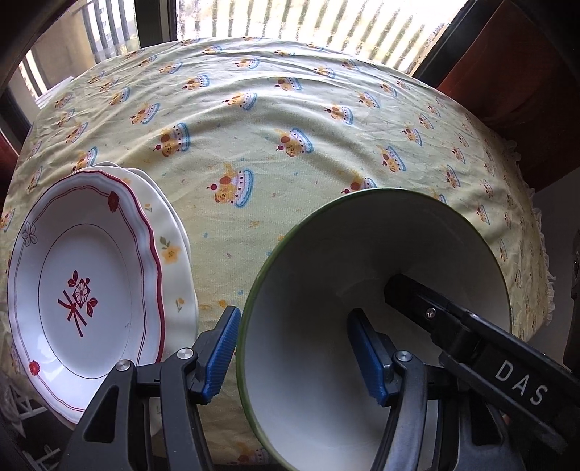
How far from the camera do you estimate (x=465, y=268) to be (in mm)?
90

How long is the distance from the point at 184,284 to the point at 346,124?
23.2 centimetres

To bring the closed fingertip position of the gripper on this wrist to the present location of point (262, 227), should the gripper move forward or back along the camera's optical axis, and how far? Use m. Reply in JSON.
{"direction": "forward", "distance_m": 0.039}

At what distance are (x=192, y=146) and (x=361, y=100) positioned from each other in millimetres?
232

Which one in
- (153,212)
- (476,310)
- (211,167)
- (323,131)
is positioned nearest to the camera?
(476,310)

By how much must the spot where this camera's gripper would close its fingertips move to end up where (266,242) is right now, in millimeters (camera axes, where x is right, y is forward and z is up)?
(-19, 37, 43)

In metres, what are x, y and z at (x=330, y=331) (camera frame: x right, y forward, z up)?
(0.020, 0.112, -0.041)

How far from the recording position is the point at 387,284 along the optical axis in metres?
0.12

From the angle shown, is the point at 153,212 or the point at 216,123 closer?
the point at 153,212

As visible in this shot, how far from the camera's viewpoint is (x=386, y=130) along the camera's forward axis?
0.780 feet

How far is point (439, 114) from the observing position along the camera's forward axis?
0.998ft

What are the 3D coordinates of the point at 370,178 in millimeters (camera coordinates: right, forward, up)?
(78, 205, 75)

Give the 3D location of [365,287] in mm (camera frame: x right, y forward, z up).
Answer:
(41, 118, -19)

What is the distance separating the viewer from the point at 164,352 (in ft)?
0.30

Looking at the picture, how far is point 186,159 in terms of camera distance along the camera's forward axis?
16.9 centimetres

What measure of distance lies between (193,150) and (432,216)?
19.1cm

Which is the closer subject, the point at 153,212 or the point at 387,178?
the point at 153,212

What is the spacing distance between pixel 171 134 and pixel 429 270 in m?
0.23

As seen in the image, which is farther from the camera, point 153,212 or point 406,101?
point 406,101

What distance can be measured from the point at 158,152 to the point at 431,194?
0.976 feet

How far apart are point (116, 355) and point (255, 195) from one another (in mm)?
160

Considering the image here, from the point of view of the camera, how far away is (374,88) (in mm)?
267

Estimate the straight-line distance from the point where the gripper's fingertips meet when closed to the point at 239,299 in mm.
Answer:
43

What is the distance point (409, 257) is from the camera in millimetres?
109

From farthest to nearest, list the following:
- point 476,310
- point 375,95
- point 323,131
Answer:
1. point 375,95
2. point 323,131
3. point 476,310

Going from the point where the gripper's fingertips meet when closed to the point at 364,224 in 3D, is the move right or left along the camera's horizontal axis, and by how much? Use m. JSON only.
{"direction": "right", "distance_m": 0.032}

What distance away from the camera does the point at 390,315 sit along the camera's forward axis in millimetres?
118
